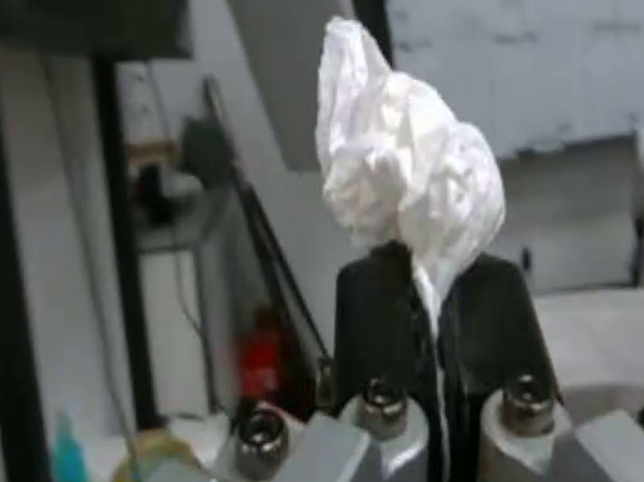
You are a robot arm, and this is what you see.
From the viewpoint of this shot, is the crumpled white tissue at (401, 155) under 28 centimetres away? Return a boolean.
true

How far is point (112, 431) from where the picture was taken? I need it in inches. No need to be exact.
52 inches

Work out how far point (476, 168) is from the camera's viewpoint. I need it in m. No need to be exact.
0.12 metres

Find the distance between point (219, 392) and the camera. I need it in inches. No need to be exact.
77 inches

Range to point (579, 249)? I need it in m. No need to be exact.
2.86 metres

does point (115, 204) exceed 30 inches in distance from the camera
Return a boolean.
true

